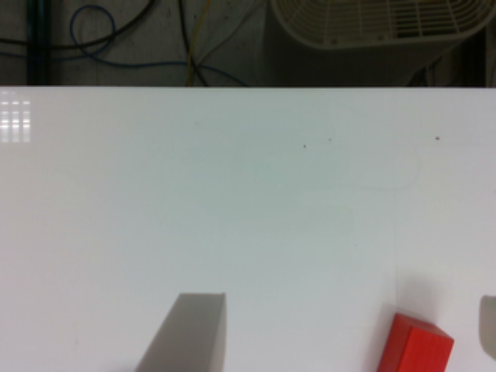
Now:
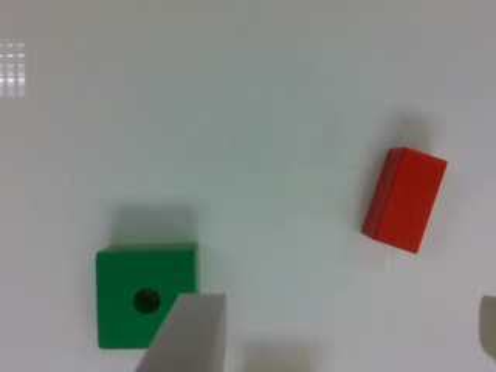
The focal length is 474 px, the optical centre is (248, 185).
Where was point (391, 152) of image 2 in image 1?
[397, 319]
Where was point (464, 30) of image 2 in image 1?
[467, 194]
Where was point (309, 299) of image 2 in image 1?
out of view
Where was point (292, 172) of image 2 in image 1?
[296, 336]
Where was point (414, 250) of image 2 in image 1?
out of view
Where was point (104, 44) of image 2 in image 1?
[108, 209]
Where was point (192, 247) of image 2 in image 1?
out of view
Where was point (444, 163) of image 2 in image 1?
[450, 341]
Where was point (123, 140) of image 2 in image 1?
[125, 304]
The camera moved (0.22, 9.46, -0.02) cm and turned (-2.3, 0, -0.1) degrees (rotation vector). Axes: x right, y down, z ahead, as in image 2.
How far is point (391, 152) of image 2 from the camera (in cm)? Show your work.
Same point in image 1: (397, 319)
Lens distortion: small
Without the rotation = (397, 319) rotated by (2.3, 0, 0.1) degrees = (395, 299)
Parallax in y = 299 − 152 = 147 px
Pixels from centre = 299 − 185 = 114 px
Depth = (focal length × move down − pixels from centre × move ahead) / parallax = (474 × 9.46 − 114 × (-0.02)) / 147 = (4484.04 − (-2.28)) / 147 = 4486.32 / 147 = 30.5 cm
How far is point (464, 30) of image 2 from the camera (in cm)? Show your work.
Same point in image 1: (467, 194)
Lens distortion: small
Without the rotation = (467, 194) rotated by (2.3, 0, 0.1) degrees = (467, 175)
Parallax in y = 175 − 30 = 145 px
Pixels from centre = 175 − 185 = -10 px
Depth = (focal length × move down − pixels from centre × move ahead) / parallax = (474 × 9.46 − (-10) × (-0.02)) / 145 = (4484.04 − 0.2) / 145 = 4483.84 / 145 = 30.9 cm
